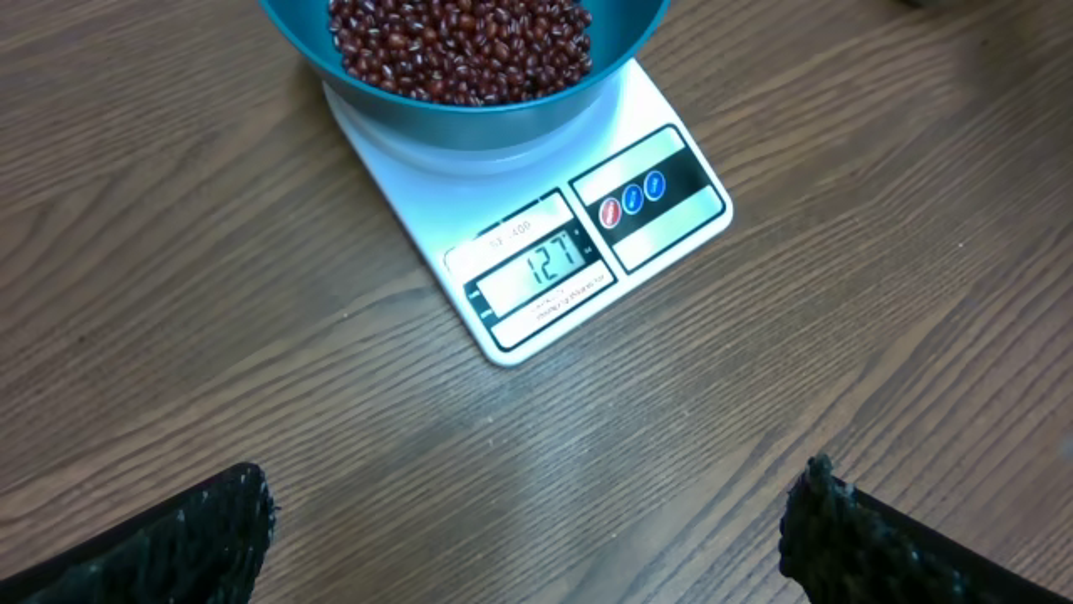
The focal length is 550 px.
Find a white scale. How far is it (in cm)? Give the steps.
Location: (549, 220)
Opposite edges: (410, 234), (650, 80)
Span in the image = sqrt((650 - 410)^2 + (234 - 80)^2) = 285 px
Actual span: about 15.1 cm
Depth = focal length * actual span / span in the image = 550 * 15.1 / 285 = 29.1 cm
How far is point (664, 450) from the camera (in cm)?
26.9
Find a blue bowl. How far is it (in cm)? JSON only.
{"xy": [471, 128], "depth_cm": 20.5}
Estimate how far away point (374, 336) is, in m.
0.267
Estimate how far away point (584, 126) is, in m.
0.277
